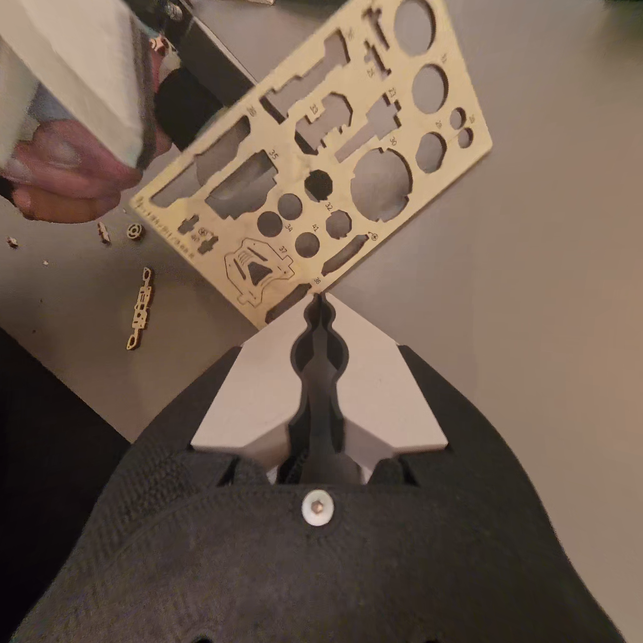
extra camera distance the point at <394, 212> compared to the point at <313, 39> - 5cm.
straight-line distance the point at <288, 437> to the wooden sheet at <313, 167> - 12cm.
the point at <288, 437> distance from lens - 7cm.
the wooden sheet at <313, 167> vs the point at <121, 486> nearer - The point at <121, 486>.
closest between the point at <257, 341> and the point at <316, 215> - The point at <257, 341>.
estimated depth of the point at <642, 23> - 15cm.
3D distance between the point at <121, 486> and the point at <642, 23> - 31cm.
